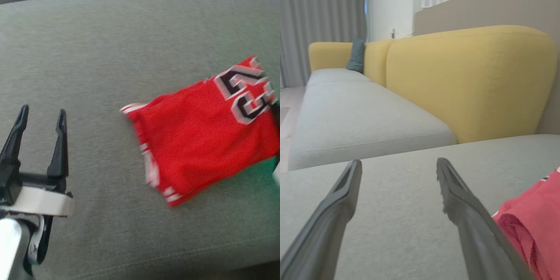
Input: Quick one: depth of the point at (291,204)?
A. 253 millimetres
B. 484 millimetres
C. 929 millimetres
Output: A.
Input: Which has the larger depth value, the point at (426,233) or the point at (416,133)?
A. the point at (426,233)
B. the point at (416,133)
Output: B.
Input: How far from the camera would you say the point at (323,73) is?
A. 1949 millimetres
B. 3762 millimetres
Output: A.
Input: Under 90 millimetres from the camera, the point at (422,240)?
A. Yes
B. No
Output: B.
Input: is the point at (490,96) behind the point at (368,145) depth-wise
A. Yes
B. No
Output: A.
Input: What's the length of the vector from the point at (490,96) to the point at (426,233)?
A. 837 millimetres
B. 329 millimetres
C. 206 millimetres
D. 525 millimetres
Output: D.
